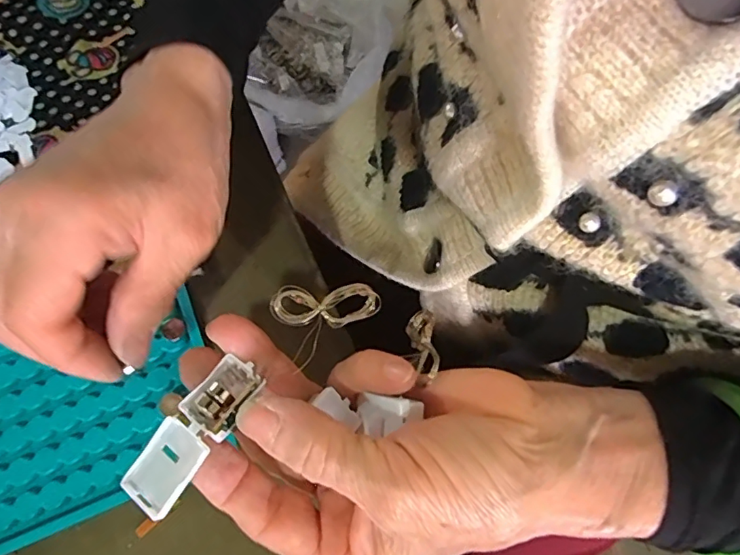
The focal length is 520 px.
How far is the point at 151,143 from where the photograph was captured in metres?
0.186

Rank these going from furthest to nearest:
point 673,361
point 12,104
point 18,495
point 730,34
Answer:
point 12,104 > point 673,361 > point 18,495 > point 730,34

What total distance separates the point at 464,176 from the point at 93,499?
8.54 inches

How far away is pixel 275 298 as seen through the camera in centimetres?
21.5

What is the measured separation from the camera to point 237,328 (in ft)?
0.616

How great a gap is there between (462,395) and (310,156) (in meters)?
0.285

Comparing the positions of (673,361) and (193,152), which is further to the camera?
(673,361)

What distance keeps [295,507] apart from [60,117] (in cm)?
26.0

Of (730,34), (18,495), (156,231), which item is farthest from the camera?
(18,495)

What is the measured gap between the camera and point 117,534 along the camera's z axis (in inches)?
9.04

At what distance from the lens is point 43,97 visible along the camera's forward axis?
30.6 cm

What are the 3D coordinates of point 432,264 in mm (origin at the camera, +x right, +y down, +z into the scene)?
(36, -7, 295)

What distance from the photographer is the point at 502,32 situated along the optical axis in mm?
144

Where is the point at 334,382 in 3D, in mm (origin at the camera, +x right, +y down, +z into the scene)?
(-14, 41, 203)

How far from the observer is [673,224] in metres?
0.157

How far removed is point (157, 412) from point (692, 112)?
238mm

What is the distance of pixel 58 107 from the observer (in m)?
0.306

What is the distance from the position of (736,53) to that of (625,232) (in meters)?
0.084

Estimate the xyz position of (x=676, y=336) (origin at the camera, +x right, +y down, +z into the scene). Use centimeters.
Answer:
(15.6, 3.0, 26.5)

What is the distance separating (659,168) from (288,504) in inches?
6.40

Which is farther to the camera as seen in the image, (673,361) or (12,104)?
(12,104)

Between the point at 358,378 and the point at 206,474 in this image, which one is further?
the point at 358,378

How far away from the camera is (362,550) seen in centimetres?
17.9
